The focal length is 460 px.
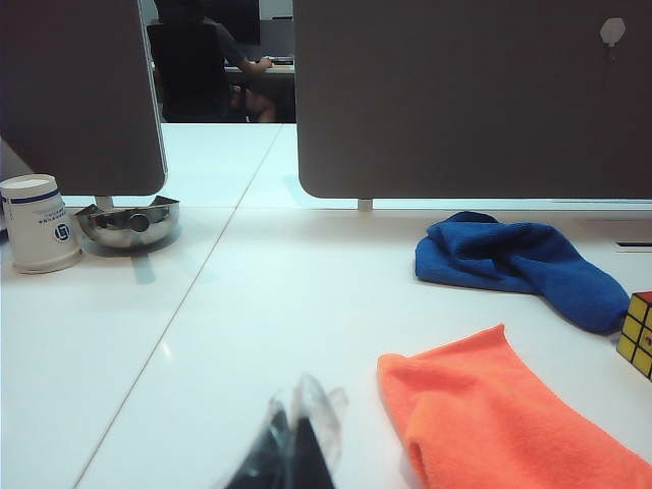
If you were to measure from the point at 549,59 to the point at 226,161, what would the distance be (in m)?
0.634

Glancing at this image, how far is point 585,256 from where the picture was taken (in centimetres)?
57.0

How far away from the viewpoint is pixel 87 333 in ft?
1.378

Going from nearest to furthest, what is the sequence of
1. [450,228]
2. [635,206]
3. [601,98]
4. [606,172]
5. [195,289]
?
[195,289], [450,228], [601,98], [606,172], [635,206]

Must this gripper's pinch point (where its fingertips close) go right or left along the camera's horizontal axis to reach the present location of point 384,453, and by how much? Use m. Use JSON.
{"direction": "right", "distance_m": 0.041}

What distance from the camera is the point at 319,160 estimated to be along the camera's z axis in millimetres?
672

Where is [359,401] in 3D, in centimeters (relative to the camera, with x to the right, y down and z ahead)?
(1.8, 11.5, 34.1)

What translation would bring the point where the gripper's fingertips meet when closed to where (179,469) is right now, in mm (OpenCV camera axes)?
(-87, 101, 194)

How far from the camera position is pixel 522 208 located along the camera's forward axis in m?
0.726

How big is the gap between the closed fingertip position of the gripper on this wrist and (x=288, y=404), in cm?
25.7

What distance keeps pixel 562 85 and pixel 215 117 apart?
2850 millimetres

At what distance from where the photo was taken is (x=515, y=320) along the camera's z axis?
0.441 metres

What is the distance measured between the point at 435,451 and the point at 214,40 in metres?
3.130

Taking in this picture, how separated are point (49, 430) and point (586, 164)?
71.0cm

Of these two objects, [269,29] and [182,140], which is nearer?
[182,140]

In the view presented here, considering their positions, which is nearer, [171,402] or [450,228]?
[171,402]

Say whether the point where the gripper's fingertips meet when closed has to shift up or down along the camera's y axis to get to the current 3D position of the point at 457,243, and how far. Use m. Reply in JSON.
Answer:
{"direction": "up", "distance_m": 0.040}

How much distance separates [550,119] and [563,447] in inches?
20.29

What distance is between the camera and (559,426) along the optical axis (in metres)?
0.269

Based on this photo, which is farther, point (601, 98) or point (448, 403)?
point (601, 98)

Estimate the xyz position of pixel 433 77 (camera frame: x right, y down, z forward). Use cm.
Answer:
(13.3, -22.6, 62.4)

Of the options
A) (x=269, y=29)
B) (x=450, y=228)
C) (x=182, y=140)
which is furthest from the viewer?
(x=269, y=29)

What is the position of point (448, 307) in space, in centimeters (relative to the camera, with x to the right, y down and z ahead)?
(11.4, 6.1, 46.2)

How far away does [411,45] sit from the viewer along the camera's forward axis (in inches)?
23.88

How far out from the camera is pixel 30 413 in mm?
331

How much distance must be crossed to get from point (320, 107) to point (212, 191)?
267 mm

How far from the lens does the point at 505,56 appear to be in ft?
2.012
